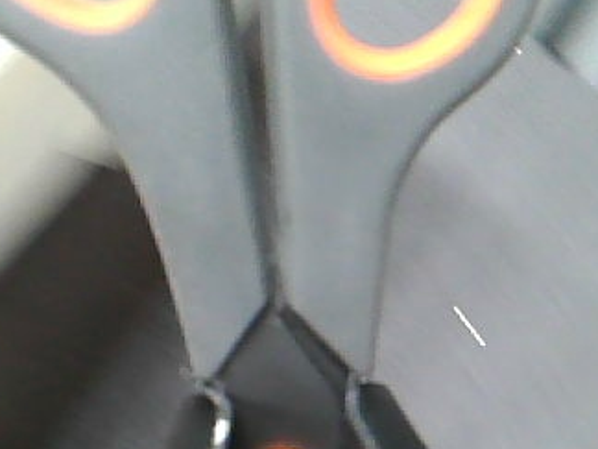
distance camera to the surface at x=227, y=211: 11.4 centimetres
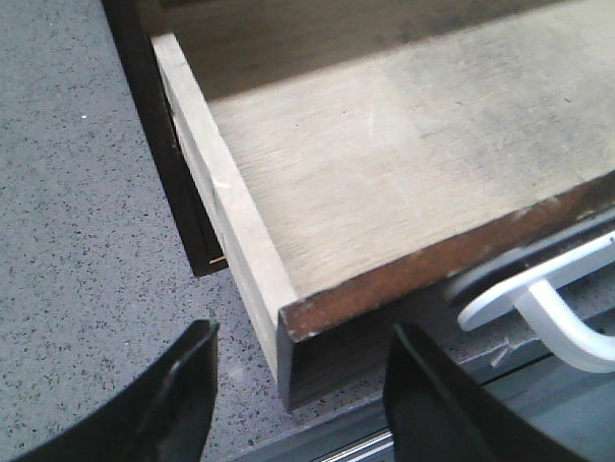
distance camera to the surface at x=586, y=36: 28.7 centimetres
